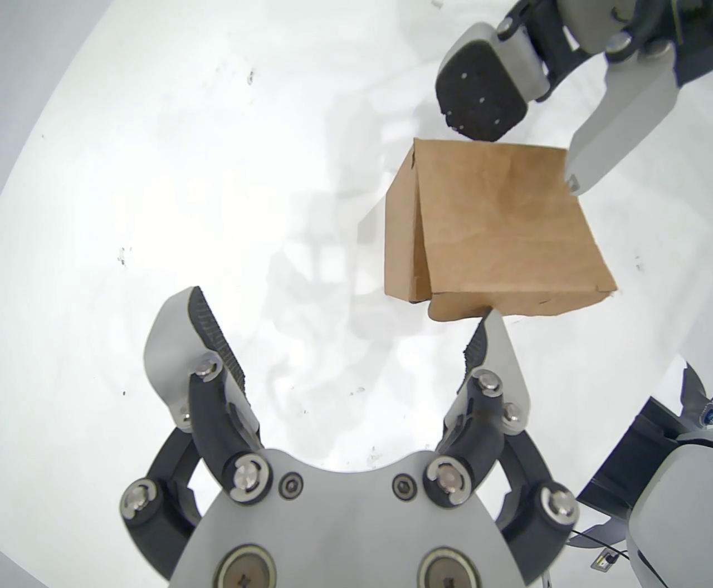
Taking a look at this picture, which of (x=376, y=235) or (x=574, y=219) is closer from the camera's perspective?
(x=574, y=219)

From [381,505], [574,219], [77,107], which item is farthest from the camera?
[77,107]

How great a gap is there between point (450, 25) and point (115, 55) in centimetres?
27.3

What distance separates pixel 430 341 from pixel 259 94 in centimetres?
23.8

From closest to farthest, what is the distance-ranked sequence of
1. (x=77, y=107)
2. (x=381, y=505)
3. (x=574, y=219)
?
(x=381, y=505) < (x=574, y=219) < (x=77, y=107)

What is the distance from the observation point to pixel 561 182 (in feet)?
0.395

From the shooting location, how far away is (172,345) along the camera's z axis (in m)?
0.079

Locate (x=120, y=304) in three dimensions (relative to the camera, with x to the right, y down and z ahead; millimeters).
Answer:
(-187, 3, 212)

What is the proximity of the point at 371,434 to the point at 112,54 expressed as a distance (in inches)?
15.07

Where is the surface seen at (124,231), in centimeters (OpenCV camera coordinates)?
(-18.0, -5.6, 20.7)

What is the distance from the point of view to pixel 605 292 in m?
0.105

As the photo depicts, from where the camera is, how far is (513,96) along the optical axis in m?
0.133

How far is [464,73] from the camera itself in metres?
0.127

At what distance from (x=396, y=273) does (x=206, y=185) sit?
0.165 m

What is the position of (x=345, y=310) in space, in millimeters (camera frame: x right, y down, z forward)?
(-1, 8, 215)

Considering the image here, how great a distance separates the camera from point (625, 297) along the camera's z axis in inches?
8.54

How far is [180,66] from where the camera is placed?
0.196 metres

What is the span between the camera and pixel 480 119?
0.147m

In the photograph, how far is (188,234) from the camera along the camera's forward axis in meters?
0.208

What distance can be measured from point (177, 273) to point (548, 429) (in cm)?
34.3

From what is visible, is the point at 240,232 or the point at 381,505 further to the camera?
the point at 240,232

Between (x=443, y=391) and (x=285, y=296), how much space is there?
0.499ft
